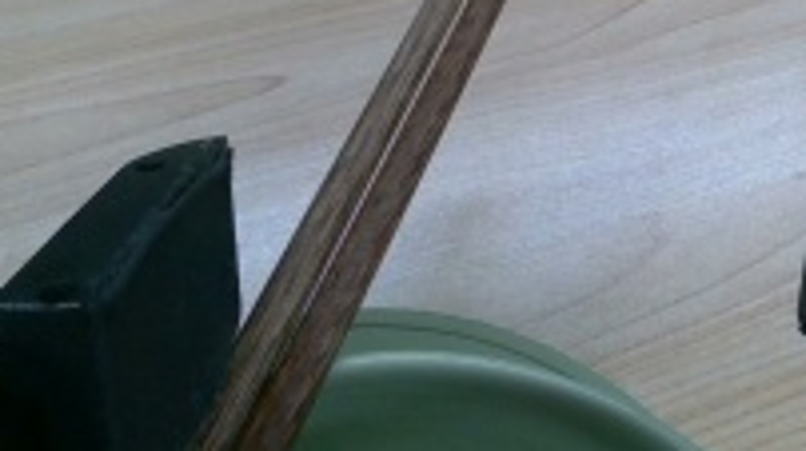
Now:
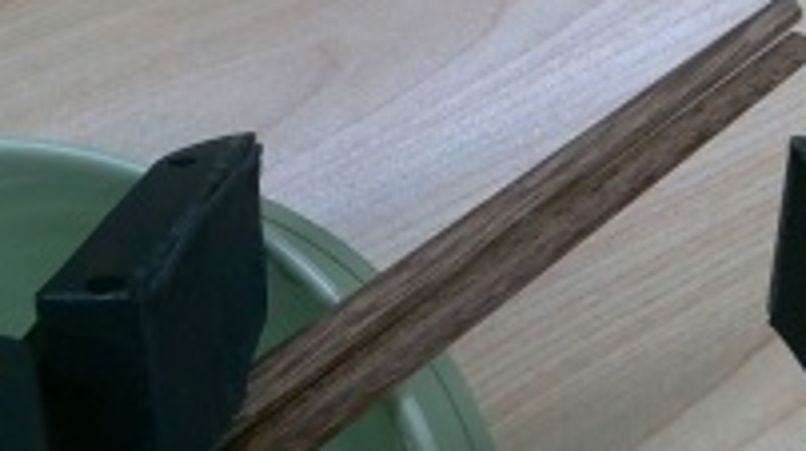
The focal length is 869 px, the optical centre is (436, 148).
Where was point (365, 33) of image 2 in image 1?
[692, 211]
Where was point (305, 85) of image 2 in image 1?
[633, 257]
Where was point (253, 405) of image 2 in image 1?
on the gripper
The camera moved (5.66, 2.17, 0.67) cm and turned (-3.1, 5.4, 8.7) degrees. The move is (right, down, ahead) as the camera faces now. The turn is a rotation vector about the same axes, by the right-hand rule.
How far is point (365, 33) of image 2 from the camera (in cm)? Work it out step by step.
In image 1: (692, 211)
Lens distortion: small
Corrected for the turn = (692, 211) rotated by (3.1, -5.4, -8.7) degrees = (608, 131)
Disparity in x = 608 - 365 = 243 px
Pixels from centre = 608 - 436 = 172 px
Depth = (focal length * move right - pixels from centre * move ahead) / disparity = (869 * 5.66 - 172 * 0.67) / 243 = (4918.54 - 115.24) / 243 = 4803.3 / 243 = 19.8 cm
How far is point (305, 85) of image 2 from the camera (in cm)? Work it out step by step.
In image 1: (633, 257)
Lens distortion: small
Corrected for the turn = (633, 257) rotated by (3.1, -5.4, -8.7) degrees = (558, 184)
Disparity in x = 558 - 305 = 253 px
Pixels from centre = 558 - 436 = 122 px
Depth = (focal length * move right - pixels from centre * move ahead) / disparity = (869 * 5.66 - 122 * 0.67) / 253 = (4918.54 - 81.74) / 253 = 4836.8 / 253 = 19.1 cm
